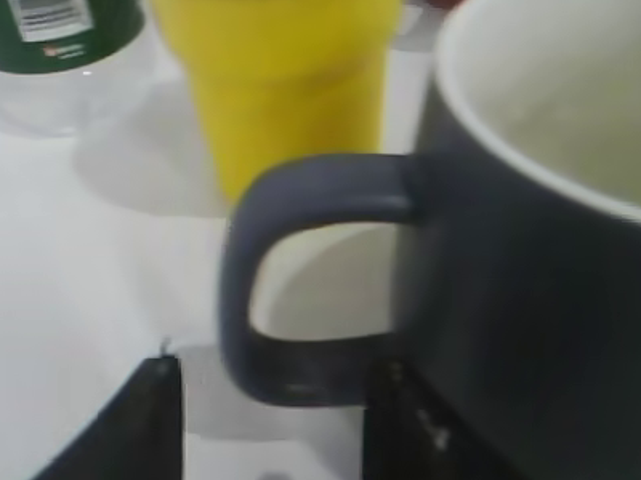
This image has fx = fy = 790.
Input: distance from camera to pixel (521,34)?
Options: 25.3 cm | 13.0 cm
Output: 13.0 cm
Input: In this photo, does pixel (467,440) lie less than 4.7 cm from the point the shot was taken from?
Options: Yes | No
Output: No
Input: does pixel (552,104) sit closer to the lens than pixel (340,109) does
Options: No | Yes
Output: Yes
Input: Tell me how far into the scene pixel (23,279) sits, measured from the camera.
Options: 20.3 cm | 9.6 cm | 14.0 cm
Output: 20.3 cm
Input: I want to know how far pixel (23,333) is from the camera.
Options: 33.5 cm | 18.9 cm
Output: 18.9 cm
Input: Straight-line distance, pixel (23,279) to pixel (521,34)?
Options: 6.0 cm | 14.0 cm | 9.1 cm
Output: 14.0 cm
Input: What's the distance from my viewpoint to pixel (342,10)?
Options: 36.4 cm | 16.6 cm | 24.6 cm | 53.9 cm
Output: 16.6 cm
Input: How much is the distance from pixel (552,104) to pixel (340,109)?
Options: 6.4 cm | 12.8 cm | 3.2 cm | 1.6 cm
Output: 6.4 cm
